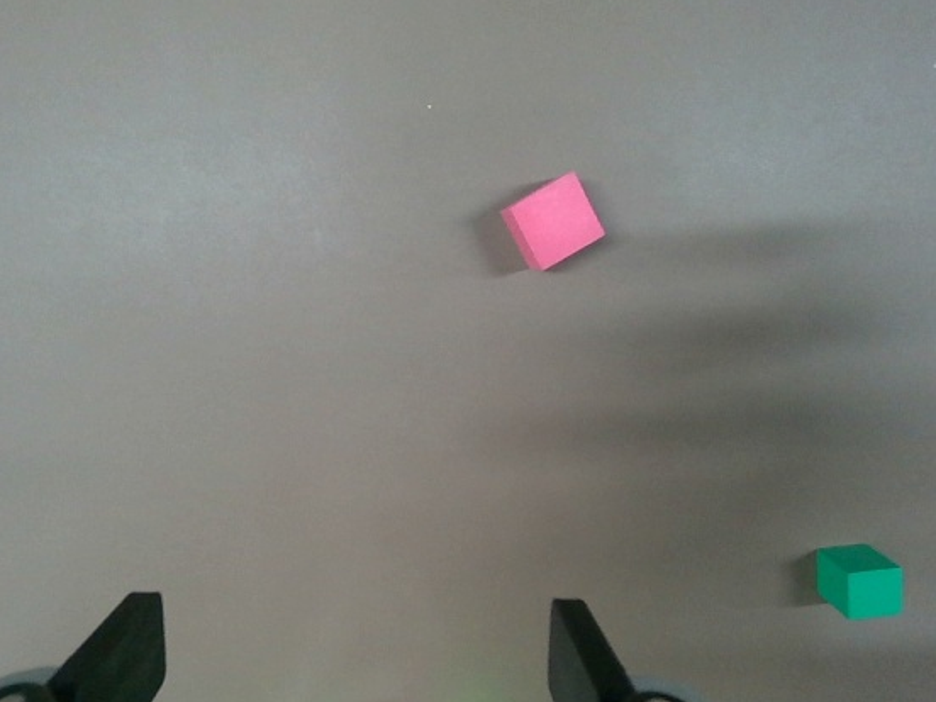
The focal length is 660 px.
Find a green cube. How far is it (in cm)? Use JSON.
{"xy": [858, 579], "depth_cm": 60.6}
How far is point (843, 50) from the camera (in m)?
0.560
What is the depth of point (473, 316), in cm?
61.9
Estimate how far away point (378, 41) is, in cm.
57.1
